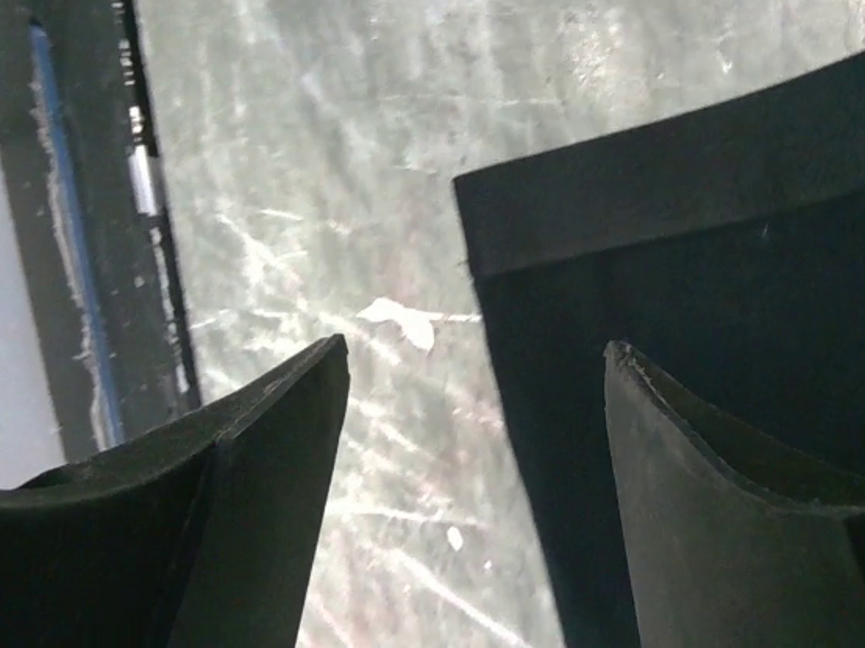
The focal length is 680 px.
How far must you still advance to be level with the black fabric at 851,241? Tell me briefly.
3.0 centimeters in the pointing direction.

The gripper must shift which way to line up with the black fabric at 851,241, left or right? Tell me briefly.
Pretty sure it's right.

